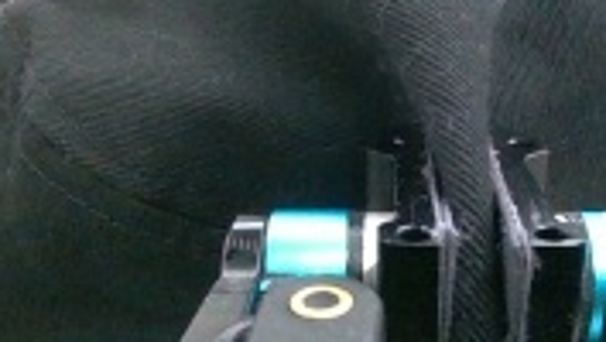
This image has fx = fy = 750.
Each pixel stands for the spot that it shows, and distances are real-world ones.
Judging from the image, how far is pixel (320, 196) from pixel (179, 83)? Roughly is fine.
~1 inch

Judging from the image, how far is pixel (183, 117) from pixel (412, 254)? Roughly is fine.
~2 inches

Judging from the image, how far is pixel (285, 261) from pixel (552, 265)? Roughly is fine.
~1 inch

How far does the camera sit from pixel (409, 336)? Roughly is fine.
~3 inches

